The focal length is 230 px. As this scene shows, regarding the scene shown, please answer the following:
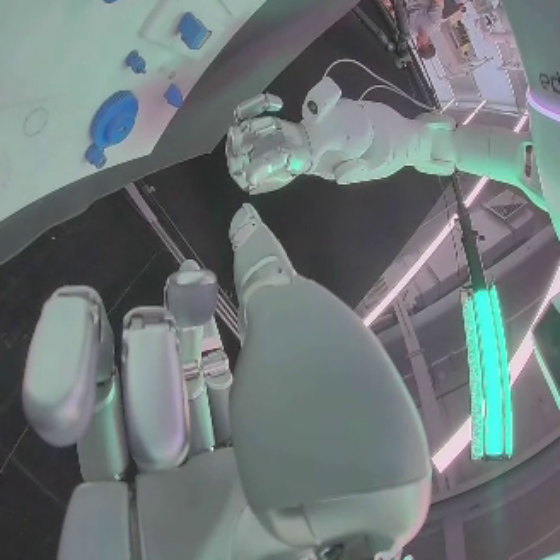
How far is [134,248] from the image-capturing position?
0.749 m

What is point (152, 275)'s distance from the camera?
804 millimetres

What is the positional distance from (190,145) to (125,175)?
0.248 metres

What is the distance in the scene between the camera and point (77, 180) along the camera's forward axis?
20.9 centimetres

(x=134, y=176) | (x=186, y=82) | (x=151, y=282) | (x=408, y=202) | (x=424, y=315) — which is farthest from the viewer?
(x=424, y=315)

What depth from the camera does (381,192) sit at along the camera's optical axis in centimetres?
128.8

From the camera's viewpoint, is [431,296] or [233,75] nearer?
[233,75]

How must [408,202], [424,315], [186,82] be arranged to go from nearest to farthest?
[186,82]
[408,202]
[424,315]

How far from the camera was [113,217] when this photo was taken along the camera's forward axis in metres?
0.675

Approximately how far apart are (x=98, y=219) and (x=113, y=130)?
2.027 feet

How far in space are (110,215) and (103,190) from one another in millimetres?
491

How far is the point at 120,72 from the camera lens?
0.156 m

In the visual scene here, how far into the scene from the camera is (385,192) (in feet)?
4.244

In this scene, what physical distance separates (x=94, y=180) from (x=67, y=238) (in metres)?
0.486

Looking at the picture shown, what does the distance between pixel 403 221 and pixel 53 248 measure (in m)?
1.755

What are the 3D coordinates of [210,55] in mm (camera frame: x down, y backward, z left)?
(-266, -270, 92)

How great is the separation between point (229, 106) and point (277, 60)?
159 mm

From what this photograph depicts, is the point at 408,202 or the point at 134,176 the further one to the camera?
the point at 408,202

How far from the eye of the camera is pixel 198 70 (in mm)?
280

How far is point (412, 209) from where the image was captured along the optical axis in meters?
1.388

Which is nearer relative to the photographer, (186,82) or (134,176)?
(186,82)

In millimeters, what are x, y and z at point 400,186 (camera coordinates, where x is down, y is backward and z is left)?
(-476, -1319, -759)

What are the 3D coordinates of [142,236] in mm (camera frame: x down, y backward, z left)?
(-145, -778, 521)
